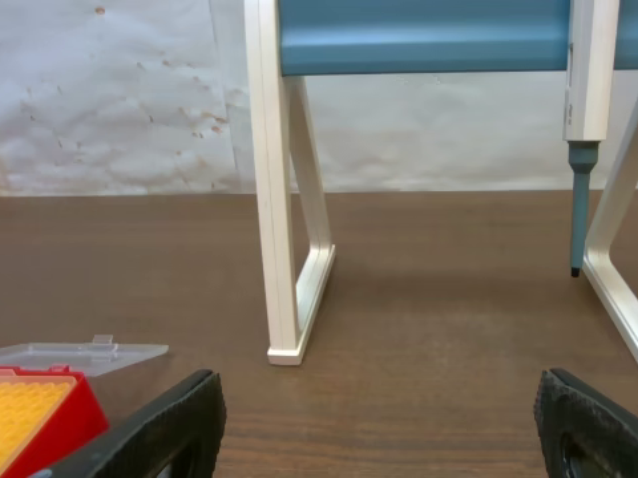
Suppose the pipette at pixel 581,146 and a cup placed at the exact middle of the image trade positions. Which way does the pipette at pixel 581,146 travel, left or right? Left.
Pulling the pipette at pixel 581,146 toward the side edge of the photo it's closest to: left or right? Right.
